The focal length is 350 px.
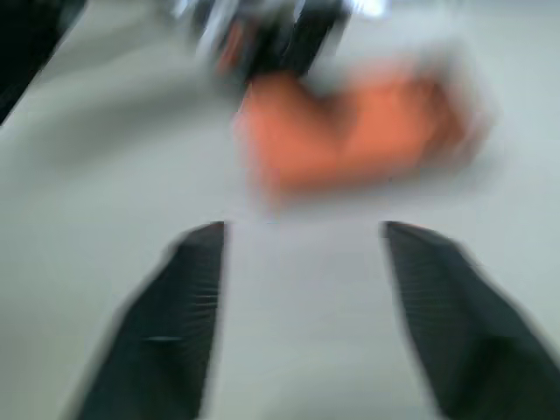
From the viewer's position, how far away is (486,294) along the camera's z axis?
0.218ft

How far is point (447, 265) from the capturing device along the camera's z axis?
0.072 meters

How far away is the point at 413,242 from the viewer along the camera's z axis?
0.086 m

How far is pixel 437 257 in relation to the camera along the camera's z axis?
0.074 meters

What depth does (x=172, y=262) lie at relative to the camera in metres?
0.074

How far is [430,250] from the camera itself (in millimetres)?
77

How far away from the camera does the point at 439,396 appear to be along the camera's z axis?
0.235 feet

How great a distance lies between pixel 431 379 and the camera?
7.4 cm

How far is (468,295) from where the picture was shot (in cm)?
6.6
